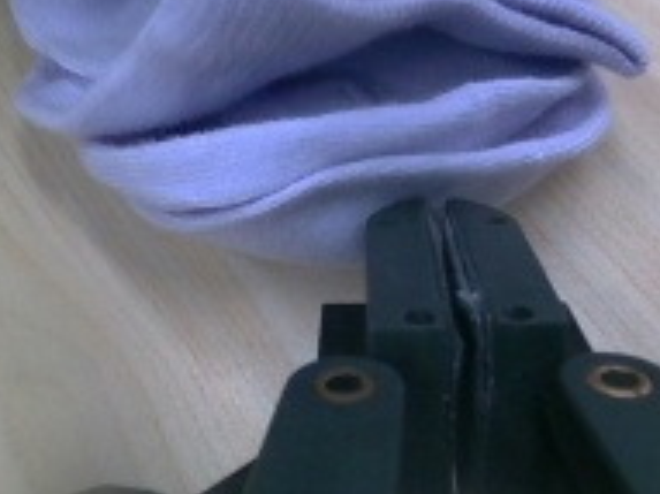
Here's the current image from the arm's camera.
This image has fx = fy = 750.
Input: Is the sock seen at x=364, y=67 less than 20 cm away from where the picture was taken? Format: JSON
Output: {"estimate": true}
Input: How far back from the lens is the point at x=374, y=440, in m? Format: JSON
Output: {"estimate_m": 0.061}
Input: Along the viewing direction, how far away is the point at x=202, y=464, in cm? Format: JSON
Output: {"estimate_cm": 10.6}
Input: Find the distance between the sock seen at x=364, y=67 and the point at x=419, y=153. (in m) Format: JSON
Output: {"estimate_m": 0.015}
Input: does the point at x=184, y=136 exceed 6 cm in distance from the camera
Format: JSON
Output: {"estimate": true}
